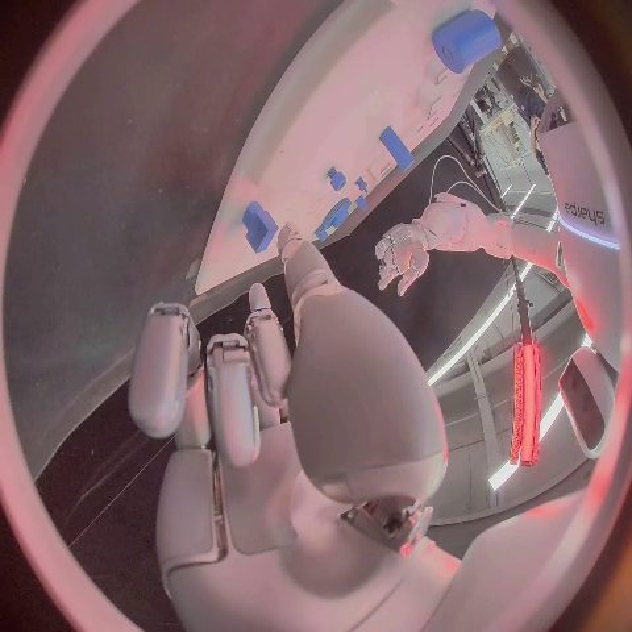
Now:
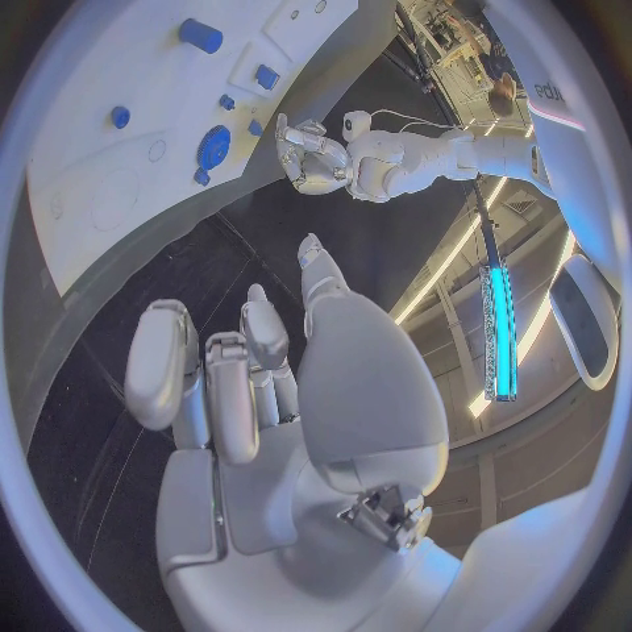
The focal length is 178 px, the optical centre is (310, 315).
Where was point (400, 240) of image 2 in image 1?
[440, 308]
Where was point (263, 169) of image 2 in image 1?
[340, 229]
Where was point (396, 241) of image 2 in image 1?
[437, 309]
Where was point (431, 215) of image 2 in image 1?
[470, 286]
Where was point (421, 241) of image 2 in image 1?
[460, 311]
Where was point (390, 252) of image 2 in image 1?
[430, 318]
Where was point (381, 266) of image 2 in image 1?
[420, 331]
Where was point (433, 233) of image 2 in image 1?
[471, 304]
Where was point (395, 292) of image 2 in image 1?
[430, 358]
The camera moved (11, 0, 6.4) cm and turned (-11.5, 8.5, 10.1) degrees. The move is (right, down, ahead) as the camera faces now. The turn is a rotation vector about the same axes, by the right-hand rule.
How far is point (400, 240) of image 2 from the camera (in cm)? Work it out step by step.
In image 1: (440, 308)
Lens distortion: too large to triangulate
Estimated depth ≈ 113.9 cm
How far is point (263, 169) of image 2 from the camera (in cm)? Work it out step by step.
In image 1: (340, 229)
Lens distortion: too large to triangulate
Estimated depth ≈ 45.8 cm
